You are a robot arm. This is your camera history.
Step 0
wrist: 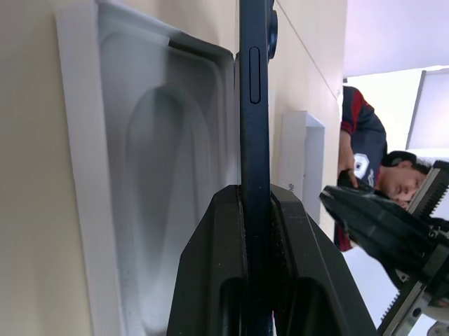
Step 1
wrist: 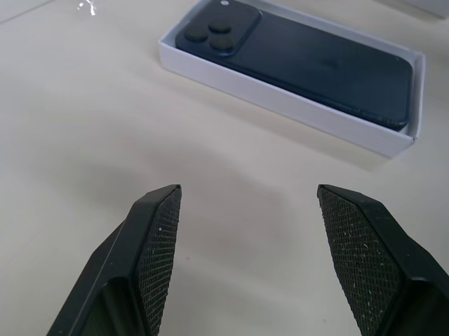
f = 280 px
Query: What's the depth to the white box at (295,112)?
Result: Approximately 0.173 meters
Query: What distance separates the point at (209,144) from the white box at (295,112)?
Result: Approximately 0.058 meters
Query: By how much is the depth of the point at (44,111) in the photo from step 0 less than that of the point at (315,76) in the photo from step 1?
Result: 0.086 meters
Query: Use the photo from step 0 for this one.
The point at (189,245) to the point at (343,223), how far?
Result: Approximately 0.115 meters
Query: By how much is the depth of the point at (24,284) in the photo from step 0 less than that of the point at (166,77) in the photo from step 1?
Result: 0.101 meters
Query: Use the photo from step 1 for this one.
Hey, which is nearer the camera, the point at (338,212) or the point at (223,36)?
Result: The point at (338,212)
